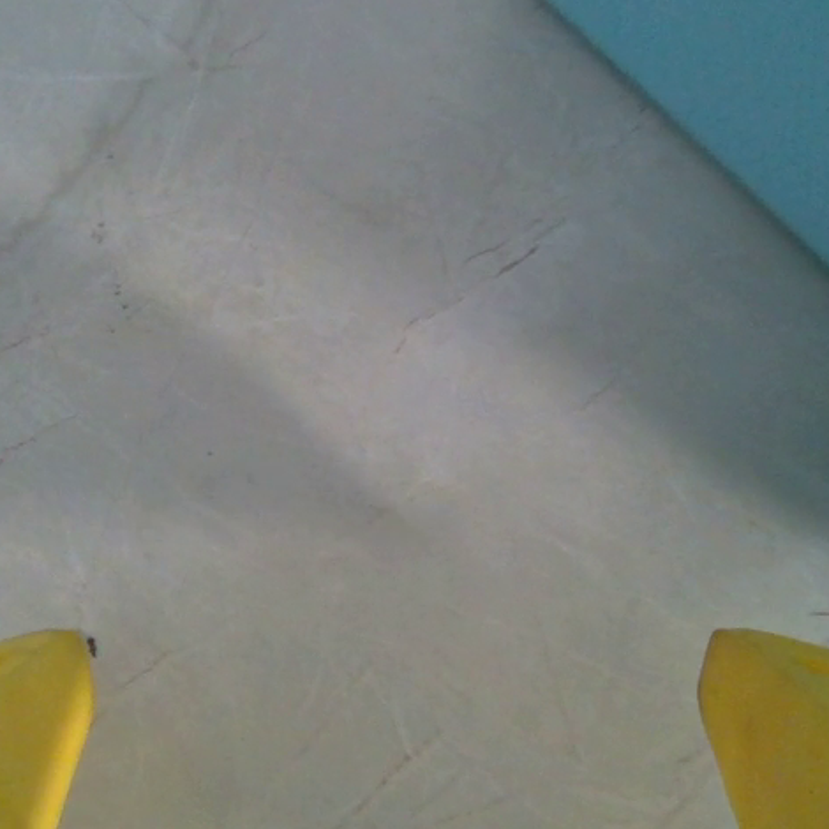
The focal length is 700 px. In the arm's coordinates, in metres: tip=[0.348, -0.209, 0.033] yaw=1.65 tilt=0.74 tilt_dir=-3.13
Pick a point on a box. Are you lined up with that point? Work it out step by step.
Box: pixel (789, 126)
Spot straight below the gripper: (390, 662)
Offset right in the image ≈ 0.063 m
Offset up in the image ≈ 0.080 m
Image right, in the arm's axes = (cos(yaw), sin(yaw)) = (cos(1.65), sin(1.65)) = (-0.079, 0.997)
Image up, in the arm's axes = (-sin(yaw), cos(yaw)) = (-0.997, -0.079)
Move = offset right × image right + offset up × image up = 0.063 × (-0.079, 0.997) + 0.080 × (-0.997, -0.079) = (-0.085, 0.056) m
Goal = tip + move = (0.348, -0.209) + (-0.085, 0.056) = (0.263, -0.153) m
Length of the move = √((-0.085)² + 0.056²) = 0.102 m
Lined up (within 0.02 m)? 0.102 ≥ 0.02, so no
